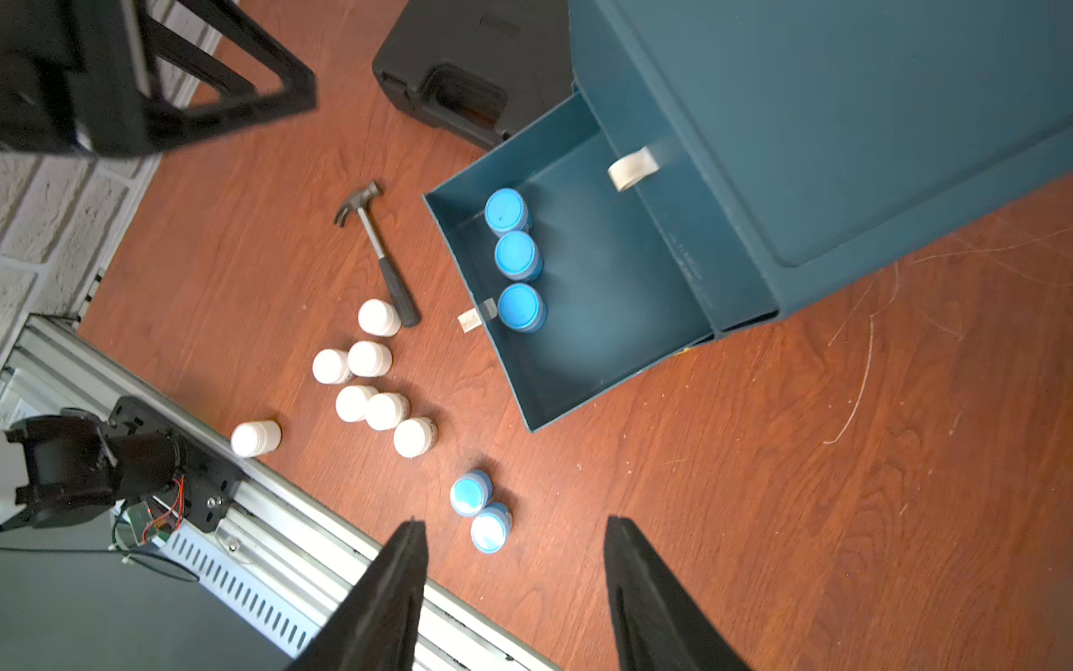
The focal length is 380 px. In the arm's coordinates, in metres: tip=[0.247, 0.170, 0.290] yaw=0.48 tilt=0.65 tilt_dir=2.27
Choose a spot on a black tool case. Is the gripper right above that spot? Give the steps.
Black tool case: at (471, 64)
Going straight down, the gripper lands at: (569, 438)
Error right in the picture ≈ -0.088 m
Error up in the picture ≈ 0.333 m
Picture right, in the arm's axes = (cos(yaw), sin(yaw)) = (cos(0.48), sin(0.48)) = (0.887, 0.462)
Picture up, in the arm's axes = (-sin(yaw), cos(yaw)) = (-0.462, 0.887)
Move = error right × picture right + error up × picture up = -0.088 × (0.887, 0.462) + 0.333 × (-0.462, 0.887) = (-0.232, 0.255) m
Goal = tip + move = (0.247, 0.170) + (-0.232, 0.255) = (0.015, 0.425) m
Length of the move = √((-0.232)² + 0.255²) = 0.345 m
Lined up (within 0.02 m)? 0.345 ≥ 0.02, so no
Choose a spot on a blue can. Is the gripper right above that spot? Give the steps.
Blue can: at (504, 208)
Going straight down, the gripper lands at: (569, 438)
Error right in the picture ≈ -0.044 m
Error up in the picture ≈ 0.172 m
Picture right, in the arm's axes = (cos(yaw), sin(yaw)) = (cos(0.48), sin(0.48)) = (0.887, 0.462)
Picture up, in the arm's axes = (-sin(yaw), cos(yaw)) = (-0.462, 0.887)
Move = error right × picture right + error up × picture up = -0.044 × (0.887, 0.462) + 0.172 × (-0.462, 0.887) = (-0.118, 0.132) m
Goal = tip + move = (0.247, 0.170) + (-0.118, 0.132) = (0.129, 0.302) m
Length of the move = √((-0.118)² + 0.132²) = 0.177 m
Lined up (within 0.02 m)? 0.177 ≥ 0.02, so no
